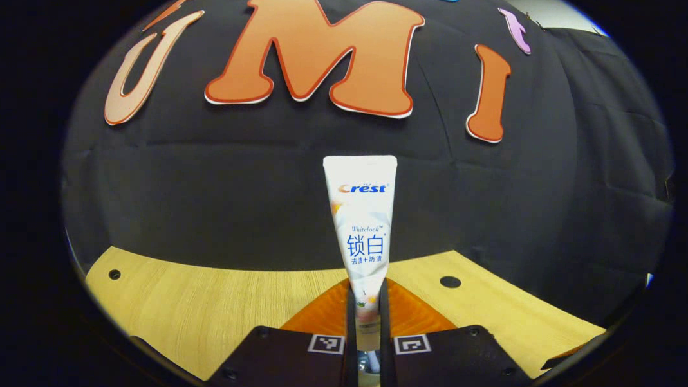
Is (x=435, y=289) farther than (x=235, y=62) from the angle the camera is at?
Yes

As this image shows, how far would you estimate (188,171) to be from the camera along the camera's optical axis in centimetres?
31.9

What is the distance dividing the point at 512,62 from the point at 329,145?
75.4cm

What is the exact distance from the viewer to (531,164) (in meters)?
0.564

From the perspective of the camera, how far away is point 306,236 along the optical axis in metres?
0.435

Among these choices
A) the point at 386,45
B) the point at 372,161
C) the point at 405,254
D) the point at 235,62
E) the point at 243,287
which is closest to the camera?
the point at 372,161

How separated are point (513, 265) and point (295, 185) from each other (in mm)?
1063

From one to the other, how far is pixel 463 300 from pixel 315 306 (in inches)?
18.00

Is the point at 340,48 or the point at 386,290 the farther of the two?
the point at 340,48

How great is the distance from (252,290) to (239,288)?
1.25 inches

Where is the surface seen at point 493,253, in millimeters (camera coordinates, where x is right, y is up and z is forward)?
(634, -303, 677)

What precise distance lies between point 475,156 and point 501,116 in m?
0.189

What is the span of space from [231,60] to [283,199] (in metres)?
0.337

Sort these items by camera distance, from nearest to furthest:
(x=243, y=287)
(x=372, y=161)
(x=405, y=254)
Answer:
(x=372, y=161), (x=243, y=287), (x=405, y=254)

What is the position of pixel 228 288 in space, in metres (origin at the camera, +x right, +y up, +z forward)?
(-0.271, -0.244, 0.369)

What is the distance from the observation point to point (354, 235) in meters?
0.106

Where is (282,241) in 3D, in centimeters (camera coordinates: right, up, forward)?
(-13.6, -11.7, 42.2)

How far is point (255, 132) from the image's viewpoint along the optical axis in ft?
1.105

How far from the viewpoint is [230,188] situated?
0.356 metres

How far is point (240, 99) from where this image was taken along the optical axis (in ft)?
0.995

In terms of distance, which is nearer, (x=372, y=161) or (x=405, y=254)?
(x=372, y=161)

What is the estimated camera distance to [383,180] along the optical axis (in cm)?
9.8

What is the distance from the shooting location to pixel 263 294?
1.246 feet
